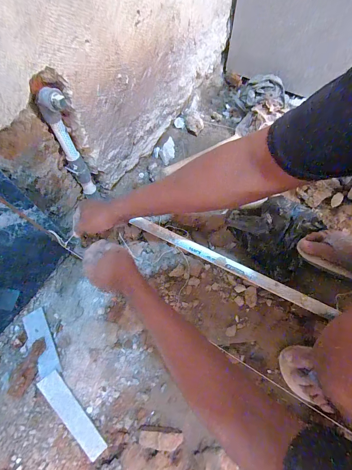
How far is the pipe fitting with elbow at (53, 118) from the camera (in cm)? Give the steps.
Endpoints: (43, 87), (94, 194)
Physical span ≈ 23.9 cm
Apparent span = sqrt((94 - 43)^2 + (194 - 87)^2) = 119 px
Focal length ≈ 240 px
Depth = focal length * physical span / apparent span = 240 * 23.9 / 119 = 48.2 cm
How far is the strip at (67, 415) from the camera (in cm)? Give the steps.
Endpoints: (45, 376), (100, 455)
Physical span ≈ 17.9 cm
Apparent span = sqrt((100 - 45)^2 + (455 - 376)^2) = 96 px
Depth = focal length * physical span / apparent span = 240 * 17.9 / 96 = 44.8 cm
